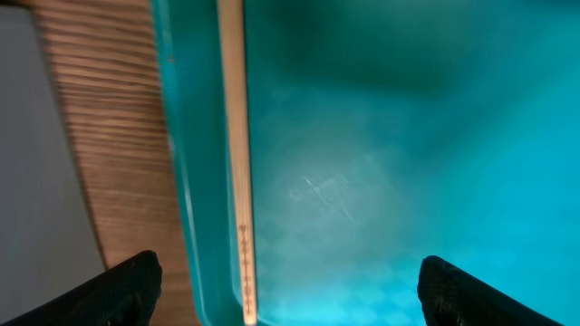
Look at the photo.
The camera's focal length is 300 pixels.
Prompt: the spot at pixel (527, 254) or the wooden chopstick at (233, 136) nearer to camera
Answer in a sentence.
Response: The nearer one is the wooden chopstick at (233, 136).

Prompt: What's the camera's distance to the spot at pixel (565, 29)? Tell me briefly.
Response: About 89 millimetres from the camera.

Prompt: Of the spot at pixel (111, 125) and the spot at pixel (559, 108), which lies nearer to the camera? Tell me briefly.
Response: Looks like the spot at pixel (559, 108).

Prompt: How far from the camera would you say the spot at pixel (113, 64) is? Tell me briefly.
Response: Depth: 109 millimetres.

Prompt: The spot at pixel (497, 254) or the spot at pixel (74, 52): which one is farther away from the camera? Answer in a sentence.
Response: The spot at pixel (497, 254) is farther.

